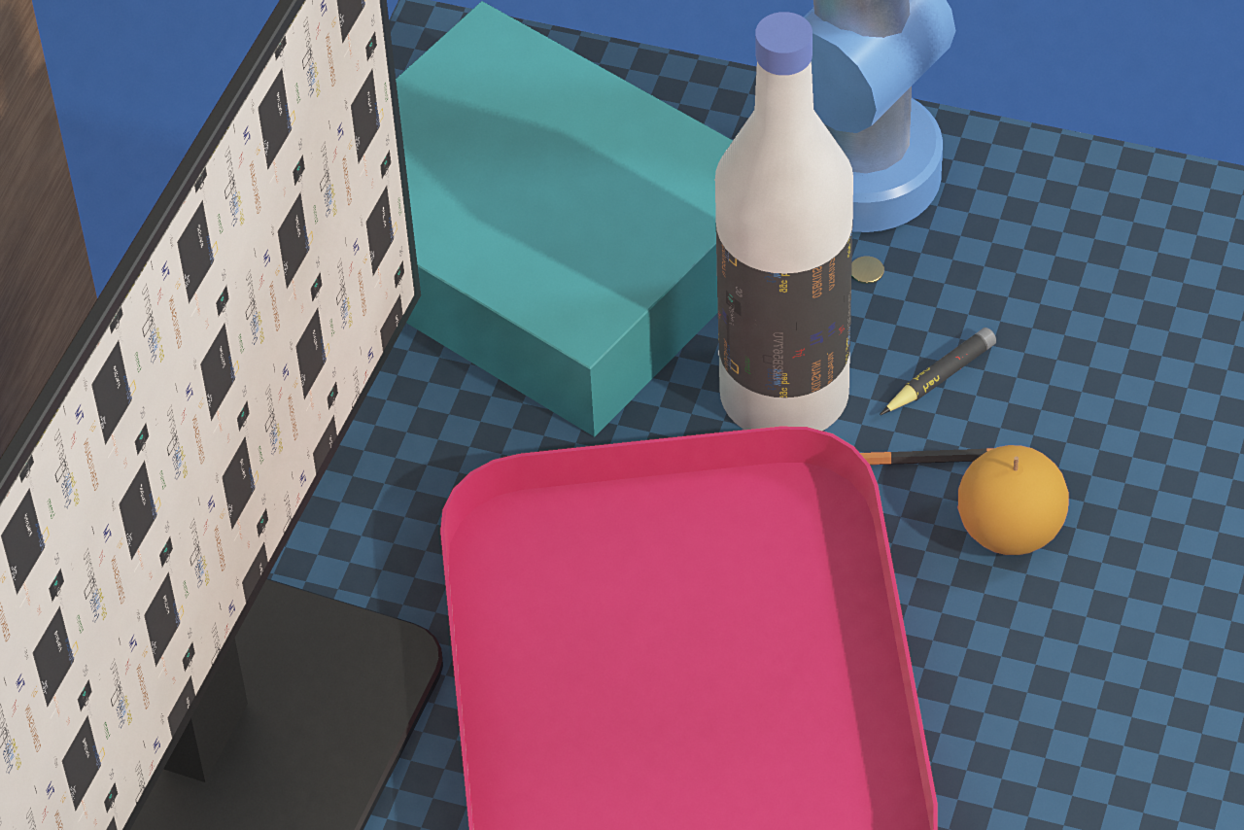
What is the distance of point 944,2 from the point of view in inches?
88.66

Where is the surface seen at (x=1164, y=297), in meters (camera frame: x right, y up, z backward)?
(0.324, 0.070, -2.288)

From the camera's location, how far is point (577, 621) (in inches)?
84.75

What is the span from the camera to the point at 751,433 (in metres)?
2.19

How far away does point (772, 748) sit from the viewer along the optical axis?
2.10 m

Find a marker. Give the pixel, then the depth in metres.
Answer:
[943,368], 2.246 metres

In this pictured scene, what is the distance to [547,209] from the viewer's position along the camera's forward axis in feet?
7.42

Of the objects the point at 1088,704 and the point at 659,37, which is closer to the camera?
the point at 1088,704

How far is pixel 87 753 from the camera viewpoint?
187.9 centimetres

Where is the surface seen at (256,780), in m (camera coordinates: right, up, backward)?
(-0.199, -0.199, -2.086)

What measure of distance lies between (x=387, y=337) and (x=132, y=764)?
1.050 feet

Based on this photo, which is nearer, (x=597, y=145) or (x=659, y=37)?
(x=597, y=145)

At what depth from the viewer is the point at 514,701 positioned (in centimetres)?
212.1

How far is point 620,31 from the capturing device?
12.001ft

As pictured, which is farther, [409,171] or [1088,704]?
[409,171]

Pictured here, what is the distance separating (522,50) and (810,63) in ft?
1.16

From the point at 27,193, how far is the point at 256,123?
843mm

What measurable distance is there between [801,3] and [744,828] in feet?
5.66

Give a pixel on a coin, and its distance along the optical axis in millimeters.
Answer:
(867, 269), 2307 millimeters
